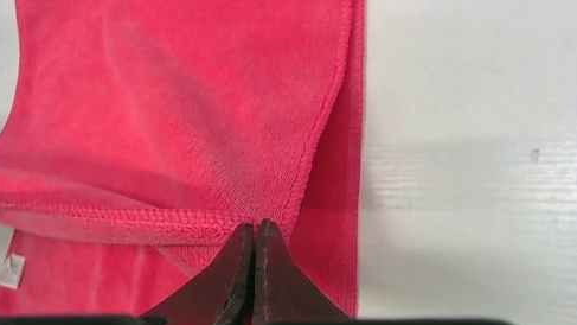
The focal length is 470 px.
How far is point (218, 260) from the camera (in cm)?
10.9
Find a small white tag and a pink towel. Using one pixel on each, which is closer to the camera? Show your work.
Small white tag: at (10, 276), depth ≈ 36.5 cm
Pink towel: at (186, 108), depth ≈ 29.3 cm
Compare the depths: 29.3 < 36.5
Closer to the camera: pink towel
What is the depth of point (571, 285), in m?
0.21
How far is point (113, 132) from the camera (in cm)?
32.4
